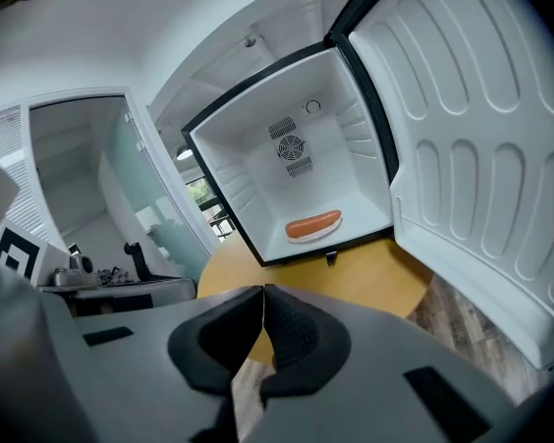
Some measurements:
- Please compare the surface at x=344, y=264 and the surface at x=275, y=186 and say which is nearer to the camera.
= surface at x=344, y=264
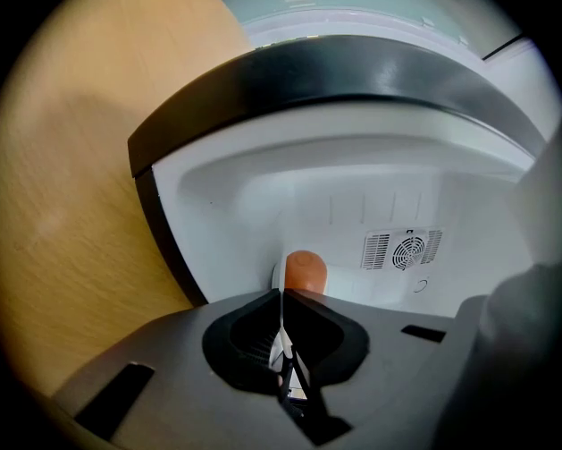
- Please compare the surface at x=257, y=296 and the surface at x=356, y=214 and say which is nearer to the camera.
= surface at x=257, y=296
